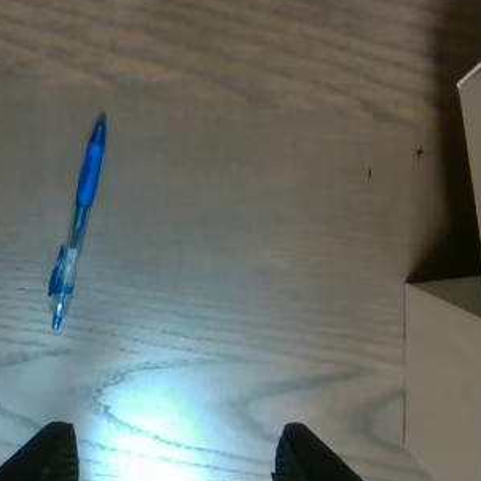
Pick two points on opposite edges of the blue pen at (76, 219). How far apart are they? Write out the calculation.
Real size: about 14.5 cm
Edges: (52, 322), (102, 114)
Apparent size = sqrt((102 - 52)^2 + (322 - 114)^2) = 214 px
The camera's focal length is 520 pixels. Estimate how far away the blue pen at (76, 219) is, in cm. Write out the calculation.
Depth = focal length * real size / apparent size = 520 * 14.5 / 214 = 35.2 cm
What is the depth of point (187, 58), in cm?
33.5
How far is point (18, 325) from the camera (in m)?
0.362
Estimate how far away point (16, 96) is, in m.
0.332
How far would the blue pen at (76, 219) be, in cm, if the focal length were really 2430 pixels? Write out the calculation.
Depth = focal length * real size / apparent size = 2430 * 14.5 / 214 = 164.6 cm
